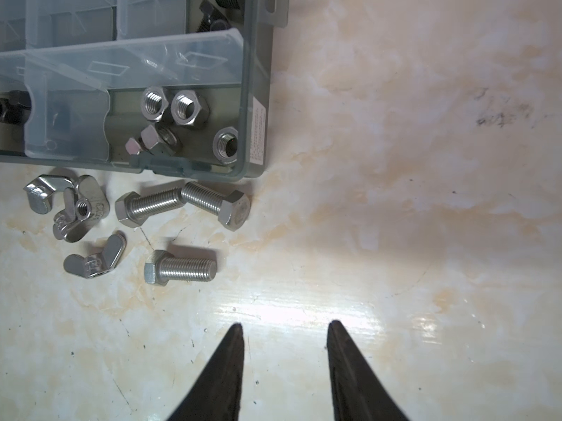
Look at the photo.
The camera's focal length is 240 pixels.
range the pale tabletop at column 431, row 145 to the point at column 177, row 402 (centimetres) = 27.3
Euclidean the point at column 84, row 30–the point at column 25, row 298 (centimetres) = 25.6
the pale tabletop at column 431, row 145 depth (centimetres) = 14.4
the point at column 84, row 30 depth (from camera) (centimetres) = 21.2
true distance the point at column 136, row 400 to the point at column 249, row 142 (centimetres) = 24.4
